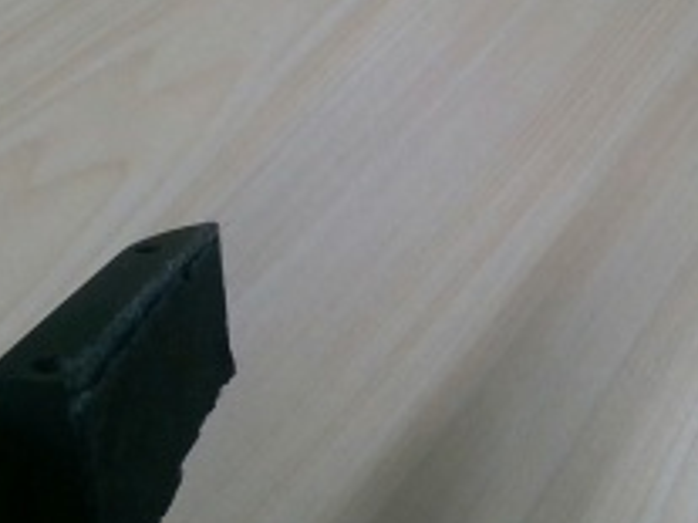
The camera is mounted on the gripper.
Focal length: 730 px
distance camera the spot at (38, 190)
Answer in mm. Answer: Approximately 194 millimeters.
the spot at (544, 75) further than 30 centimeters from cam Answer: No.
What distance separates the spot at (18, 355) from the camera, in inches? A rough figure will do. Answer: That's 3 inches.
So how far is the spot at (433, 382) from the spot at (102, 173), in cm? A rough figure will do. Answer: Close to 10 centimeters.
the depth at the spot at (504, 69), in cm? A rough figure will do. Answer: It's roughly 21 centimeters from the lens.
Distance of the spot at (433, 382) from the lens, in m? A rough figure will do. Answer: Depth: 0.17 meters.
